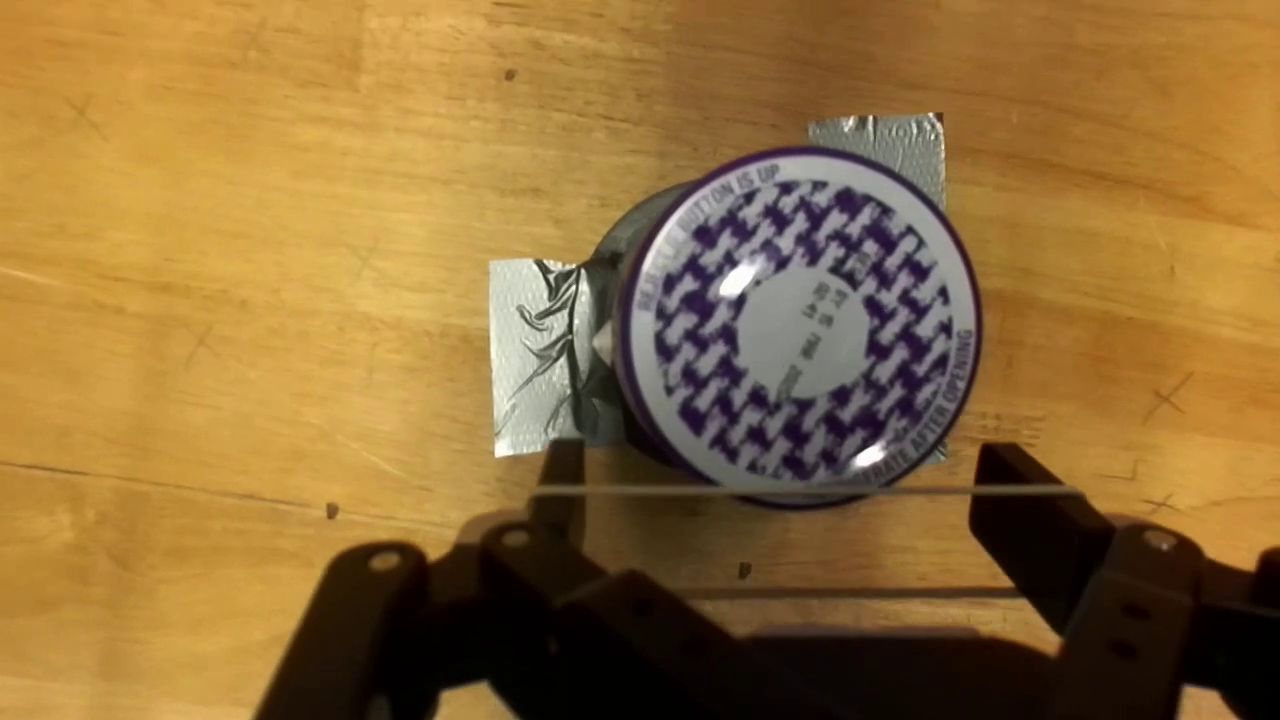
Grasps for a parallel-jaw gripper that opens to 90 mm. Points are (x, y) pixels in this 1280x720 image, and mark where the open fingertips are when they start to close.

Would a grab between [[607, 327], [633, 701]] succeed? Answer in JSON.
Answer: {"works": false, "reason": "finger_hits_object"}

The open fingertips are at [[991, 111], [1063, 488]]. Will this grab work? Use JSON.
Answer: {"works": false, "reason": "misses"}

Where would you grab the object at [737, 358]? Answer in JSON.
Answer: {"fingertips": [[741, 523], [804, 125]]}

